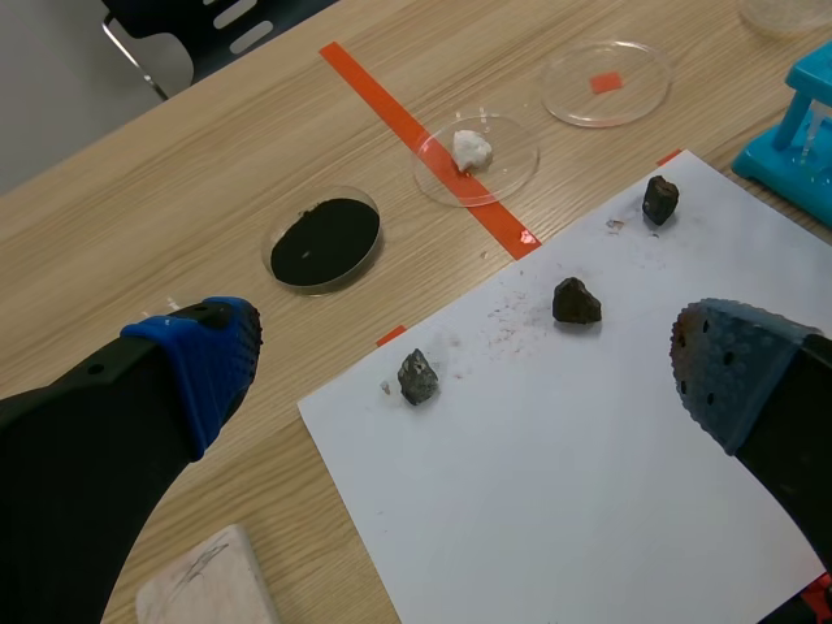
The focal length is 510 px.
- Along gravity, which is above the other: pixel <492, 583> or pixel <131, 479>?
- pixel <131, 479>
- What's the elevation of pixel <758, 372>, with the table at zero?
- approximately 0.177 m
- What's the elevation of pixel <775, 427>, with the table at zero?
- approximately 0.174 m
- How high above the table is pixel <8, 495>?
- approximately 0.219 m
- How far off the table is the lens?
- approximately 0.267 m
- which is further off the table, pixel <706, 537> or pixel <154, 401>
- pixel <154, 401>
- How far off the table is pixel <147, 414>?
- approximately 0.202 m
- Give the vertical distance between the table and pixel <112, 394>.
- approximately 0.211 m
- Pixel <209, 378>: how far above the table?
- approximately 0.191 m
